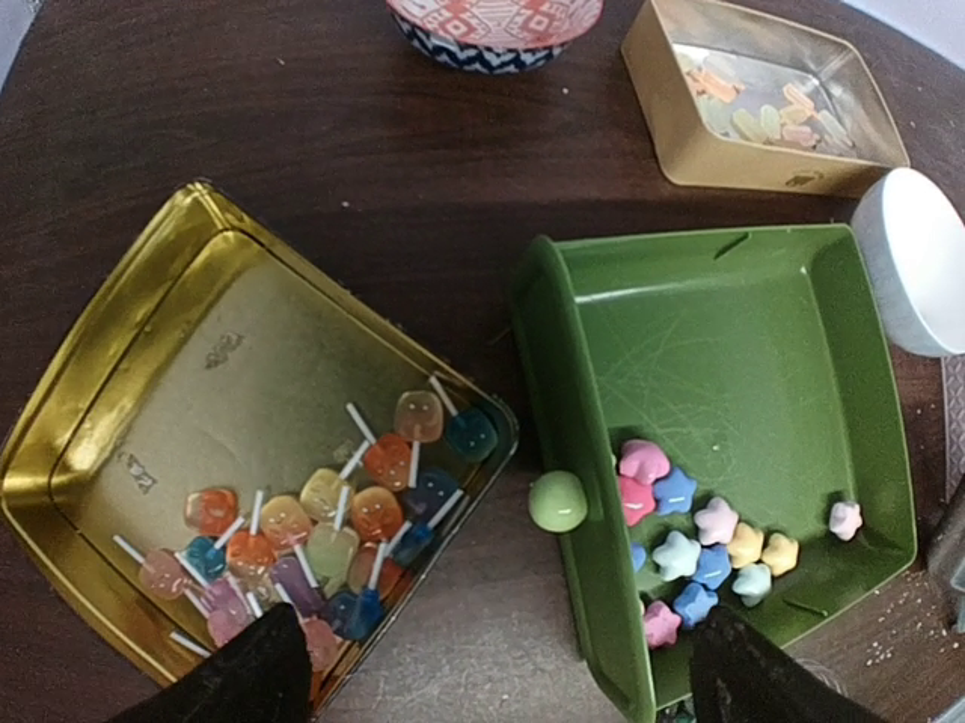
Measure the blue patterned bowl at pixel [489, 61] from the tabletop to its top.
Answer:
I'd say 2.0 in.
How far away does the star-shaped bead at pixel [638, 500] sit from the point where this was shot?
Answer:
Somewhere near 8.6 in.
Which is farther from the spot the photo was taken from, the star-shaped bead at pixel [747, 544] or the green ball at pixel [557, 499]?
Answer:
The farther one is the star-shaped bead.
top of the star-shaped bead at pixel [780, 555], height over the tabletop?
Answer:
Its top is 0.6 in up.
